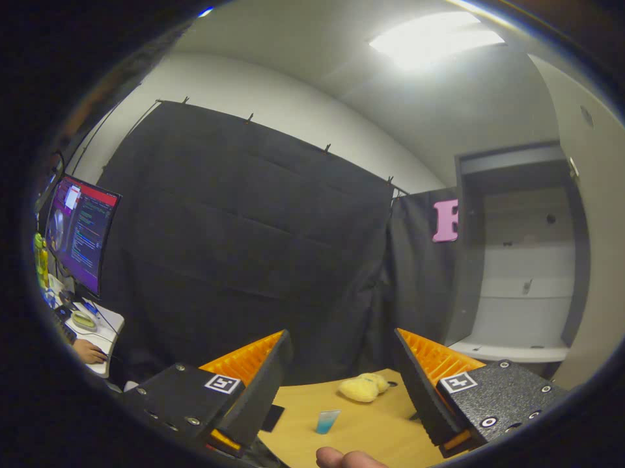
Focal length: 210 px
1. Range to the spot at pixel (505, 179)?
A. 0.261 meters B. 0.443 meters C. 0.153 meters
B.
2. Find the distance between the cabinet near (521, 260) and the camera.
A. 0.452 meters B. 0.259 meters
A.
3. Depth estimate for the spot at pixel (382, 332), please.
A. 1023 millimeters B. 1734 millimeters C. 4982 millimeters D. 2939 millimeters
A.
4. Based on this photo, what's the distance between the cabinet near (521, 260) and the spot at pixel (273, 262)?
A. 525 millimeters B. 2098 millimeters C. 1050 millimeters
C.
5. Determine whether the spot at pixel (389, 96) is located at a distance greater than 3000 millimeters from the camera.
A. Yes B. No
B.
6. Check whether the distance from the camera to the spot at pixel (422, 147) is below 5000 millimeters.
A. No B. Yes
B.
